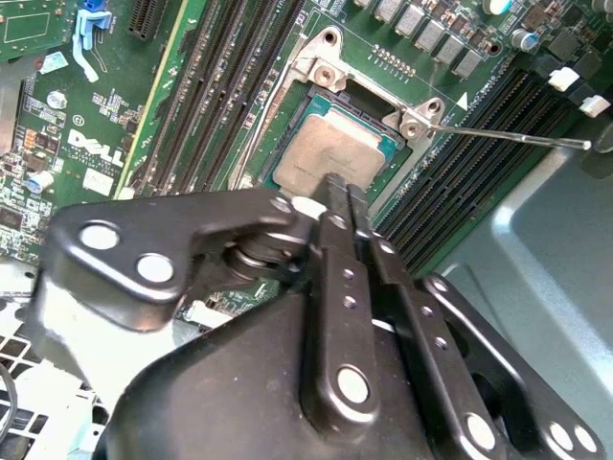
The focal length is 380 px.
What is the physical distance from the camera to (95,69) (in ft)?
0.53

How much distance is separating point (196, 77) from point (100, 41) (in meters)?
0.04

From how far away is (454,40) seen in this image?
150mm

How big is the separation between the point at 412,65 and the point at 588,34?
0.237 ft

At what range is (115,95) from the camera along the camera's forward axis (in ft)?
0.55

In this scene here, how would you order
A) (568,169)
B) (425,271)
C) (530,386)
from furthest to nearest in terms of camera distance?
1. (425,271)
2. (568,169)
3. (530,386)

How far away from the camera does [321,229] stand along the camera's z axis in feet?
0.37

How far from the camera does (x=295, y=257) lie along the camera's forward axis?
11.2 centimetres

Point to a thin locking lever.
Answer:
(507, 135)

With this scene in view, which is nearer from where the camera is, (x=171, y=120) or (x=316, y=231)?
(x=316, y=231)

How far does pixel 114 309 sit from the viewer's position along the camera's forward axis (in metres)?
0.07

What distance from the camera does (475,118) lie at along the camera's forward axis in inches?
6.79

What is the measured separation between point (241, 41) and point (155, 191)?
8.2 centimetres

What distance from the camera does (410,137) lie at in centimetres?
17.2

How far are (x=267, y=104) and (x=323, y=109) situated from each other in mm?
25

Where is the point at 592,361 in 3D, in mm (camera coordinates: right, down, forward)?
(101, 47, 132)

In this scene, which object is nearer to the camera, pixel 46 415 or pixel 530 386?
pixel 530 386

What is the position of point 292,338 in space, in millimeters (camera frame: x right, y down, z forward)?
(-2, 21, 73)
